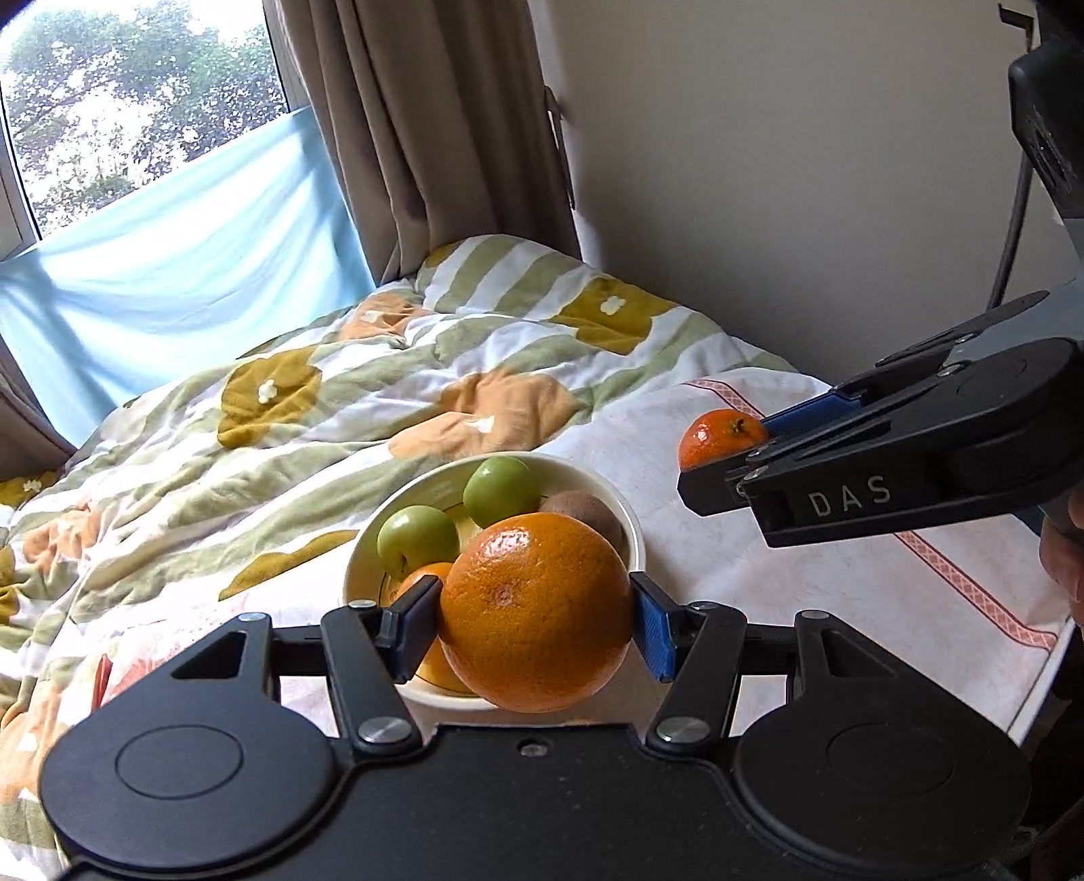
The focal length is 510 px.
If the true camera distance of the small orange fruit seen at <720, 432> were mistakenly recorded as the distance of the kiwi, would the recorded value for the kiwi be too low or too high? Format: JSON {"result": "too low"}
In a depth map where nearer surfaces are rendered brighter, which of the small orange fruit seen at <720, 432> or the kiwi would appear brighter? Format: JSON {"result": "the small orange fruit"}
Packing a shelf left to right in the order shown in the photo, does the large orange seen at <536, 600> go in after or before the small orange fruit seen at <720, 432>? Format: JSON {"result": "before"}
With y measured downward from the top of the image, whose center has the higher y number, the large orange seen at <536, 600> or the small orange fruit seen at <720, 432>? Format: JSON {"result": "the large orange"}
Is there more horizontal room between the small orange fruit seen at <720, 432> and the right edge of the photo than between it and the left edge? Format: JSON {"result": "no"}
